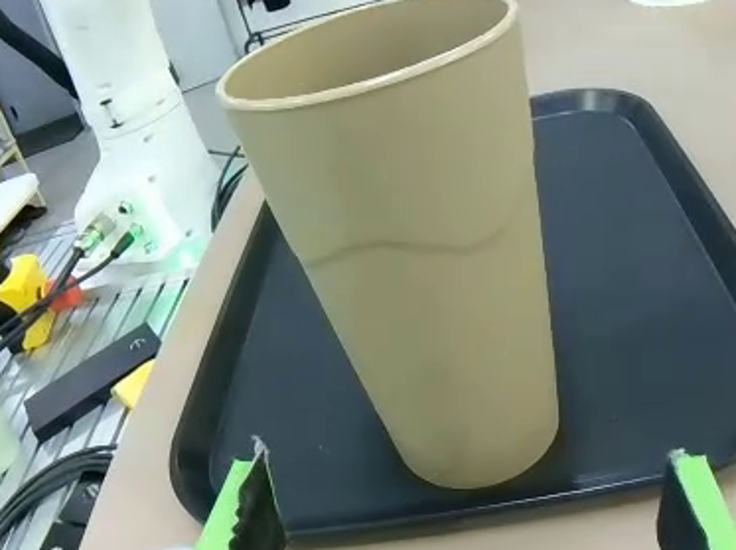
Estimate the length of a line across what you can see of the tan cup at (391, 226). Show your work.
Real size ~ 16.7 cm
Opposite edges: (362, 9), (425, 478)
Apparent size = sqrt((425 - 362)**2 + (478 - 9)**2) = 473 px
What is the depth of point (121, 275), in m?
0.731
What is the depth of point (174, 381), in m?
0.347
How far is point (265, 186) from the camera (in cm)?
19.0
